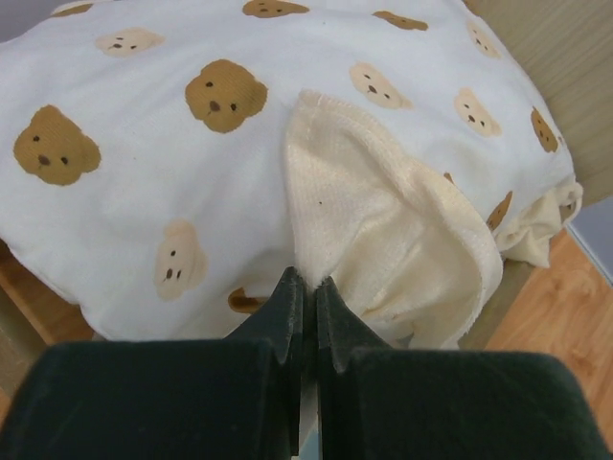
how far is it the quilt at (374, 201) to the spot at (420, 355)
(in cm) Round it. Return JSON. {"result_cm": 12}
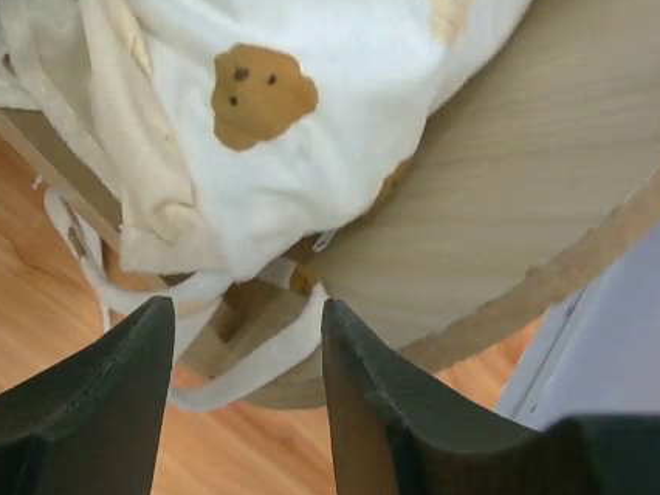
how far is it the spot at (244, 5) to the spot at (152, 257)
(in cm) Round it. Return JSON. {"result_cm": 9}
